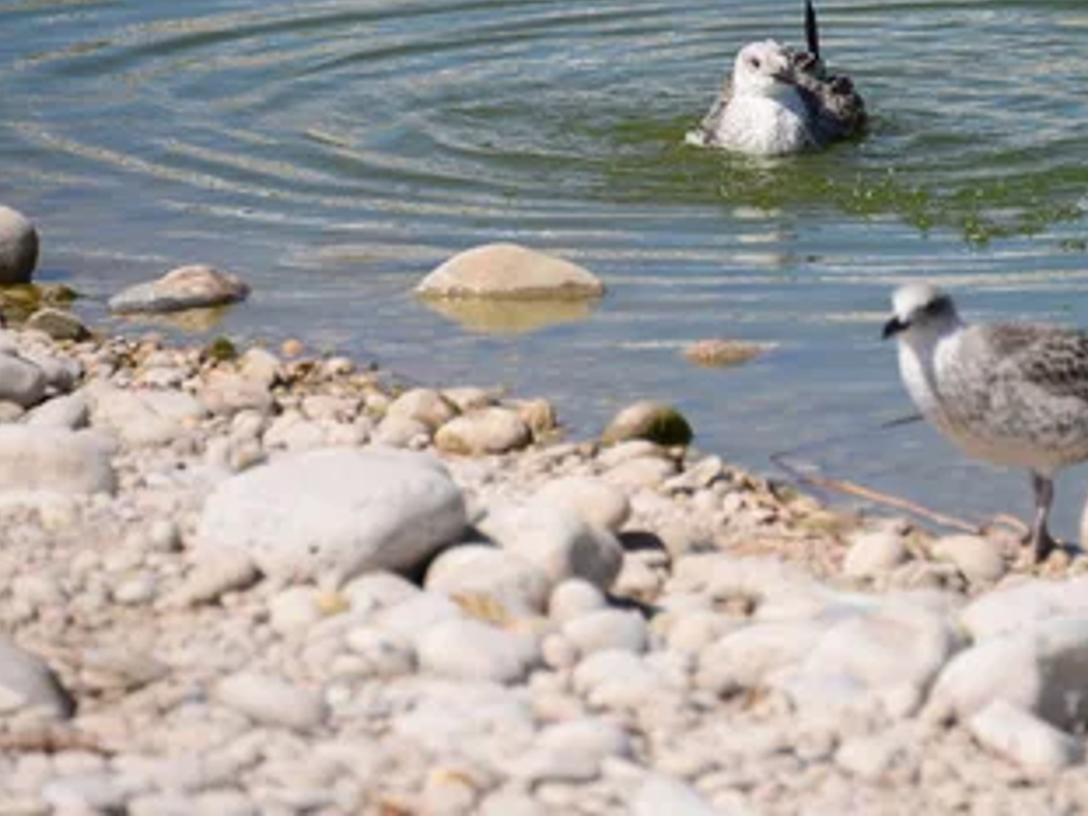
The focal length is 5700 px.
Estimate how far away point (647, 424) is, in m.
22.83
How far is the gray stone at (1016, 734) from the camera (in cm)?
1643.7
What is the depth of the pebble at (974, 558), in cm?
2014.1
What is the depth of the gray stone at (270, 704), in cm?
1657.8
